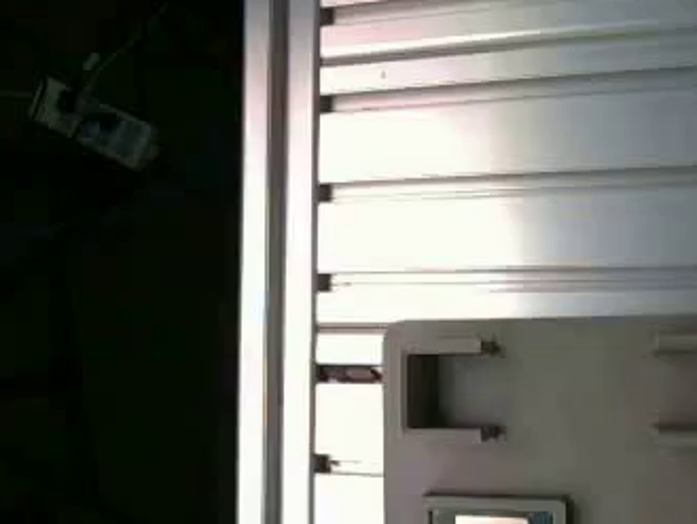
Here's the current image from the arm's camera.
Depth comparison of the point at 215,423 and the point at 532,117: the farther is the point at 215,423.
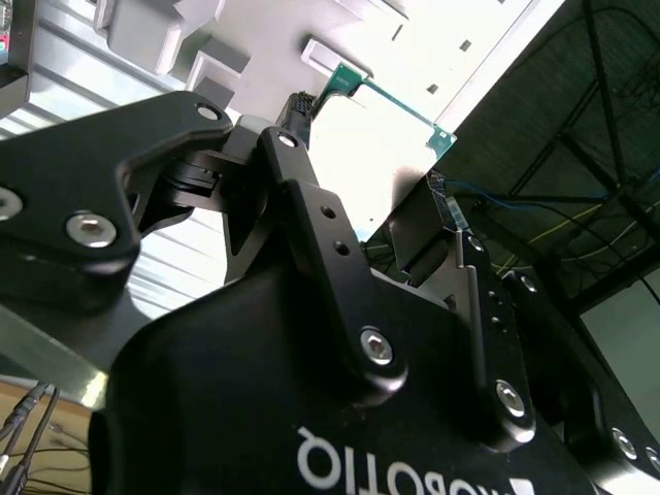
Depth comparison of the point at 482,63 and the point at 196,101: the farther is the point at 482,63.
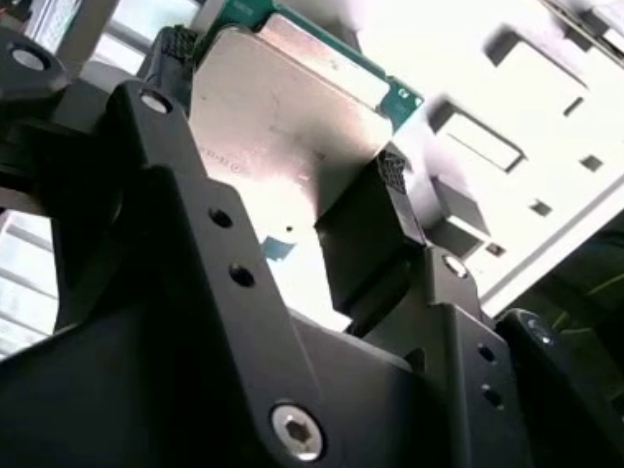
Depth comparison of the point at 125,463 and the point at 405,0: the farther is the point at 405,0.
